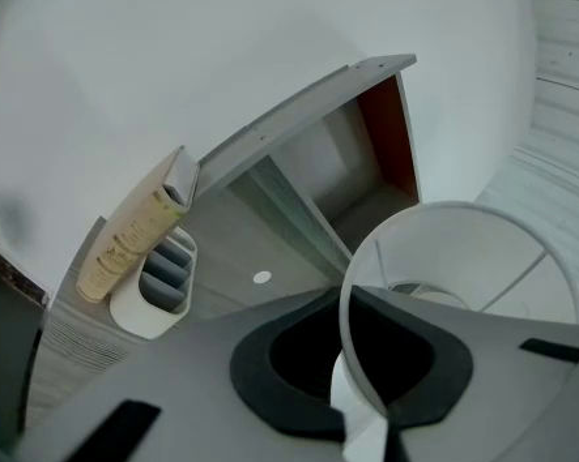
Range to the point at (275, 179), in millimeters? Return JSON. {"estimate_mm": 387}
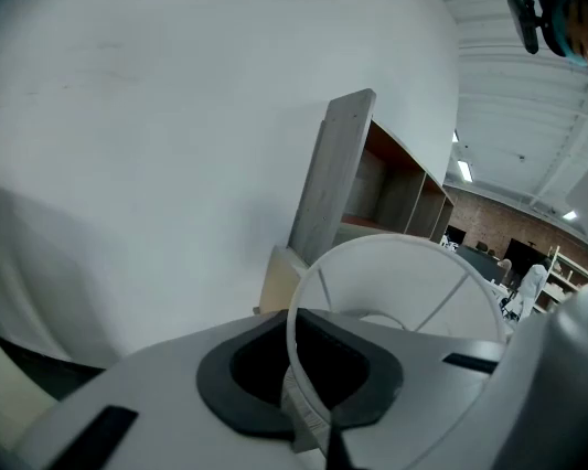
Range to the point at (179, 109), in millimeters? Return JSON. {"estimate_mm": 219}
